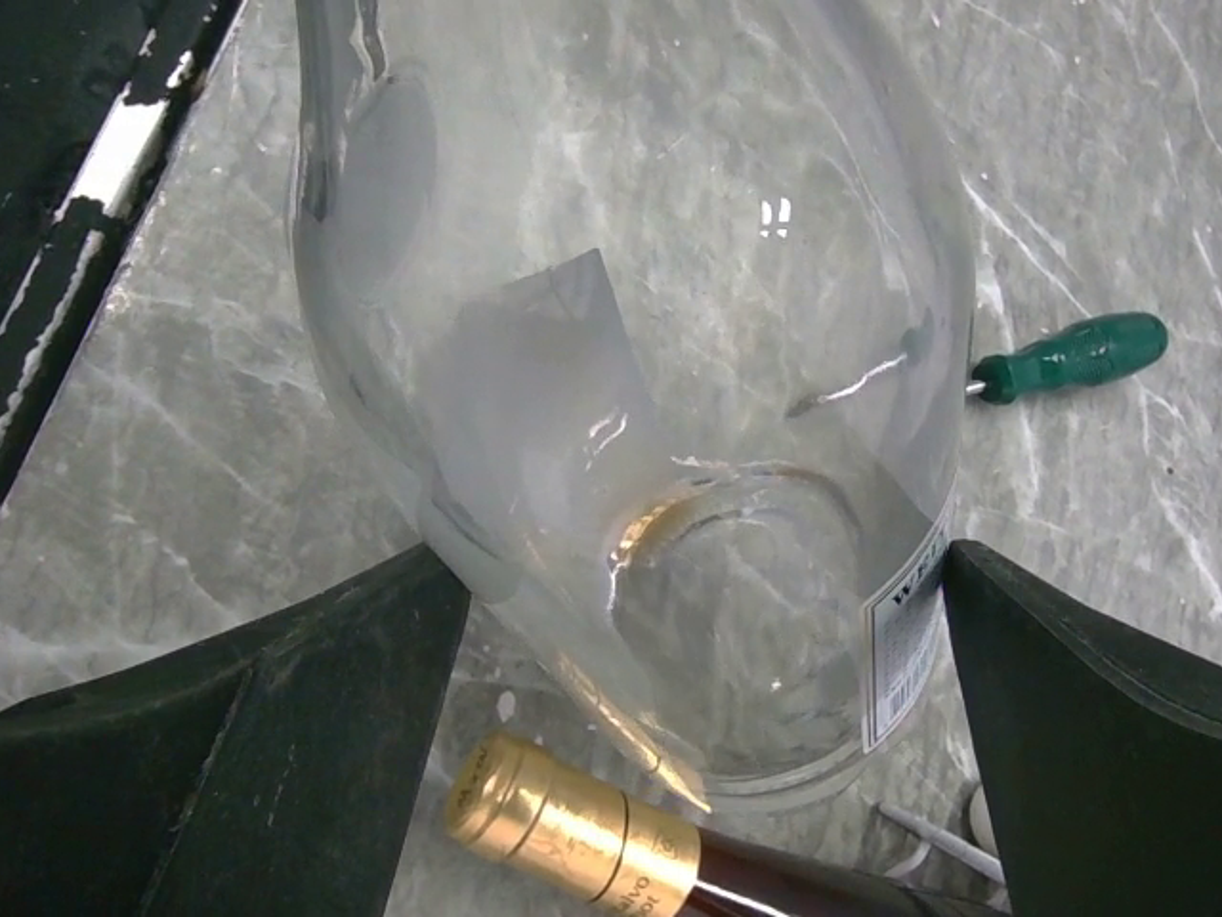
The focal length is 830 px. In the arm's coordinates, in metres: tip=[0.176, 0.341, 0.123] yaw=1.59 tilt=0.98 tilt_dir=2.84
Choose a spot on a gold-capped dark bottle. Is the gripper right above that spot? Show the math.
Gold-capped dark bottle: pixel (552, 822)
Where the gripper would land: (555, 530)
Error right in the image ≈ -0.011 m
Error up in the image ≈ -0.070 m
Image right, in the arm's axes = (cos(yaw), sin(yaw)) = (cos(1.59), sin(1.59)) = (-0.019, 1.000)
Image up, in the arm's axes = (-sin(yaw), cos(yaw)) = (-1.000, -0.019)
Move = error right × image right + error up × image up = -0.011 × (-0.019, 1.000) + (-0.070) × (-1.000, -0.019) = (0.070, -0.010) m
Goal = tip + move = (0.176, 0.341) + (0.070, -0.010) = (0.246, 0.331) m
Distance to move = √(0.070² + (-0.010)²) = 0.071 m
Lined up (within 0.02 m)? 0.071 ≥ 0.02, so no
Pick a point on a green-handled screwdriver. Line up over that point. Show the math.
Green-handled screwdriver: pixel (1102, 348)
Where the gripper would land: (555, 530)
Error right in the image ≈ 0.208 m
Error up in the image ≈ 0.067 m
Image right, in the arm's axes = (cos(yaw), sin(yaw)) = (cos(1.59), sin(1.59)) = (-0.019, 1.000)
Image up, in the arm's axes = (-sin(yaw), cos(yaw)) = (-1.000, -0.019)
Move = error right × image right + error up × image up = 0.208 × (-0.019, 1.000) + 0.067 × (-1.000, -0.019) = (-0.071, 0.207) m
Goal = tip + move = (0.176, 0.341) + (-0.071, 0.207) = (0.105, 0.548) m
Distance to move = √((-0.071)² + 0.207²) = 0.219 m
Already lined up (within 0.02 m)? 0.219 ≥ 0.02, so no
